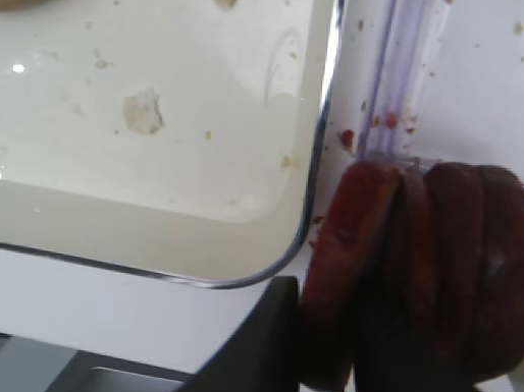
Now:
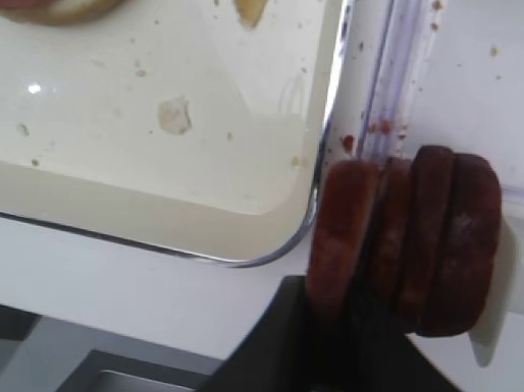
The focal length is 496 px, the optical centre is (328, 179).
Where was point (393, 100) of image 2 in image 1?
[399, 88]
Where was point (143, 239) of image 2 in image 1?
[113, 259]
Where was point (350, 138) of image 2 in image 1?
[349, 134]
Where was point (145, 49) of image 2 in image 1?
[103, 34]
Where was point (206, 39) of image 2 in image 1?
[175, 21]
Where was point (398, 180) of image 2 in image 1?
[412, 195]
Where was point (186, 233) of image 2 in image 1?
[163, 249]
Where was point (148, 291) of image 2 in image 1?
[126, 308]
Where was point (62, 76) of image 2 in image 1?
[9, 70]
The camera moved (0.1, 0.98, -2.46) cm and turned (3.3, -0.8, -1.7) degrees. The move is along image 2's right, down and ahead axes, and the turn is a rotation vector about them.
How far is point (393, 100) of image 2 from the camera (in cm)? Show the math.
Same point in image 1: (399, 88)
Lens distortion: small
Without the rotation = (399, 88) rotated by (-3.3, 0.8, 1.7) degrees = (408, 119)
Disparity in y = 119 - 100 = 19 px
Pixels from centre = 119 - 179 = -60 px
Depth = (focal length · move down - pixels from centre · move ahead) / disparity = (496 · 0.98 - (-60) · (-2.46)) / 19 = (486.08 - 147.6) / 19 = 338.48 / 19 = 17.8 cm
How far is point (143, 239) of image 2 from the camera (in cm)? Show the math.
Same point in image 1: (113, 259)
Lens distortion: small
Without the rotation = (113, 259) rotated by (-3.3, 0.8, 1.7) degrees = (116, 282)
Disparity in y = 282 - 239 = 43 px
Pixels from centre = 282 - 179 = 103 px
Depth = (focal length · move down - pixels from centre · move ahead) / disparity = (496 · 0.98 - 103 · (-2.46)) / 43 = (486.08 - (-253.38)) / 43 = 739.46 / 43 = 17.2 cm
